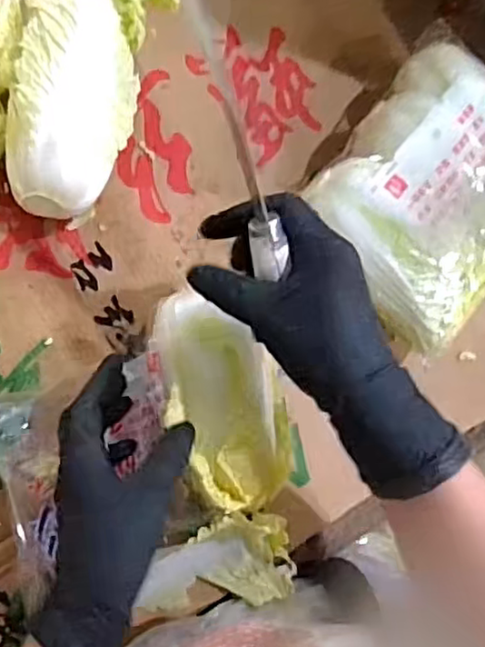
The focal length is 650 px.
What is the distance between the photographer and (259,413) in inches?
16.32

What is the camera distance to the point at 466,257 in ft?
1.545

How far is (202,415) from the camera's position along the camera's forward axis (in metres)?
0.405

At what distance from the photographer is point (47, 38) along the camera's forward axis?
1.347 ft

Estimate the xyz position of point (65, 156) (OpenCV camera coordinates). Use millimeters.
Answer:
(-115, -104, 419)

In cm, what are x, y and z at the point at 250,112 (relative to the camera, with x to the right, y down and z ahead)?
(0.1, -15.6, 52.3)

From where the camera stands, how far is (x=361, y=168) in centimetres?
45.9

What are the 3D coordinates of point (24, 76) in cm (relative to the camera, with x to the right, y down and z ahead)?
(-13.9, -15.1, 41.2)

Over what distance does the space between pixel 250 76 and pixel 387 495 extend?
13.14 inches

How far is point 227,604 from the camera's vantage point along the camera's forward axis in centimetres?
43.2

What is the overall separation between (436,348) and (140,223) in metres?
0.227

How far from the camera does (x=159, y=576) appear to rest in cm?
43.3

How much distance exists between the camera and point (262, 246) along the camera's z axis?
1.150 ft

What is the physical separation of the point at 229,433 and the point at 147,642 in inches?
5.87

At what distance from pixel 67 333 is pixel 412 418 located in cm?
24.1

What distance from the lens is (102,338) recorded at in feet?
1.497
